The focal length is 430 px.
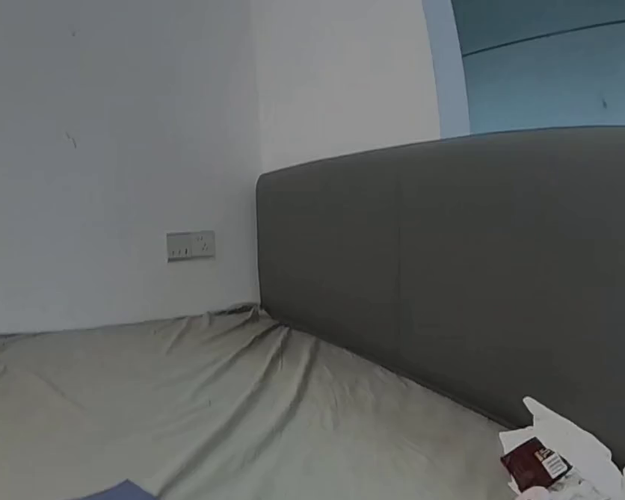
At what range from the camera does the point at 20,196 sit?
1.121 metres

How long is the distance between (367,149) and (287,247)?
0.419 meters

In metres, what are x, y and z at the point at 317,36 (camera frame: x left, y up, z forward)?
(-0.052, 0.641, 1.218)

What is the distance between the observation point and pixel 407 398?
0.805 metres

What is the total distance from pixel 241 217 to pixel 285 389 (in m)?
0.848

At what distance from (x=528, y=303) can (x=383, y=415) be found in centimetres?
31.7

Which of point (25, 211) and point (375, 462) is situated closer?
point (375, 462)

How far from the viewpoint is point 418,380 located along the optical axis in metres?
0.878

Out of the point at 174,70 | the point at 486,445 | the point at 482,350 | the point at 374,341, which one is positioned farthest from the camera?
the point at 174,70

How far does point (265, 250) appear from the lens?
1482 millimetres

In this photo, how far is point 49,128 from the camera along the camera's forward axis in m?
1.168

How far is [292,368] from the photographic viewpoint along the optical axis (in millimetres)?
943

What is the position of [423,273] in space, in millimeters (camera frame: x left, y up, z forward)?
(-226, -40, 859)

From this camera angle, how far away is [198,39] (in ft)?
4.703

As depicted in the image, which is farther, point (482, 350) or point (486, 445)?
point (482, 350)

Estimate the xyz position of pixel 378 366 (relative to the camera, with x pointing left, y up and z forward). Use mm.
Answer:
(-162, -263, 975)

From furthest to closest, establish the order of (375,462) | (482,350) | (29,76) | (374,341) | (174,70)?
(174,70) > (29,76) > (374,341) > (482,350) > (375,462)

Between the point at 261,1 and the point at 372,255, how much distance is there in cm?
110.1

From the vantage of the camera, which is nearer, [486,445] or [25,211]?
[486,445]

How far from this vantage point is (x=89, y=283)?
1252mm

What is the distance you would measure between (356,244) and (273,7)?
3.091 ft

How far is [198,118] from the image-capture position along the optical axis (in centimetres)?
144.3

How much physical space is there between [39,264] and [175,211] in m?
0.497
